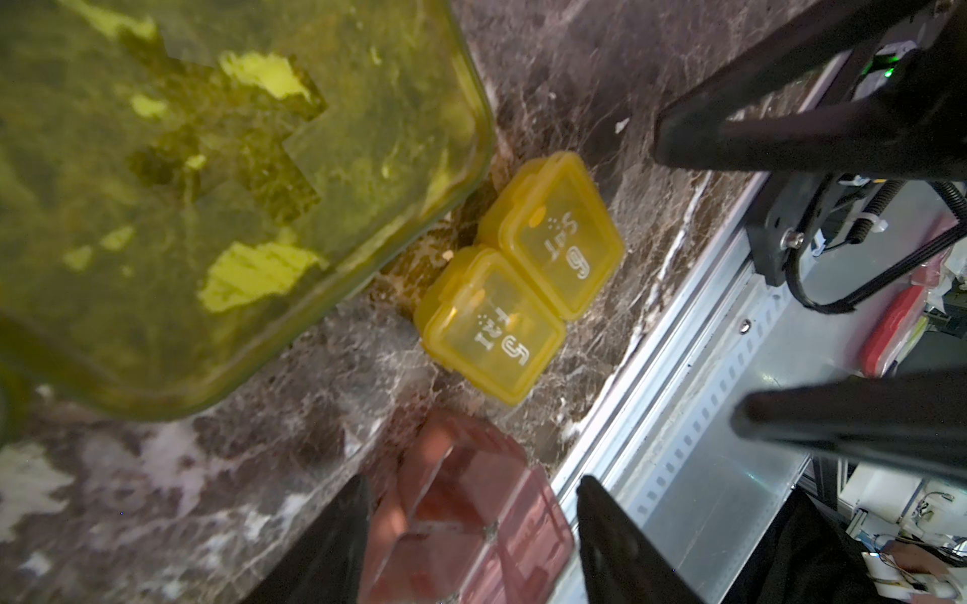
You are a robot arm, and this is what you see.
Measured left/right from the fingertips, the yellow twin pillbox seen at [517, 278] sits 1.2cm right.
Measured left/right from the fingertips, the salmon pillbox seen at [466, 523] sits 0.2cm left.
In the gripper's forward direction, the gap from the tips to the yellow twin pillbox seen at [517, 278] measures 1.8cm.
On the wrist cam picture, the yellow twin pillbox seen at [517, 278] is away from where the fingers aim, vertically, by 5.4cm up.
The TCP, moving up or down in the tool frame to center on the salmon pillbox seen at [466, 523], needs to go 2.5cm down.
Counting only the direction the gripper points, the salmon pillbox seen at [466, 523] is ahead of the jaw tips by 0.7cm.
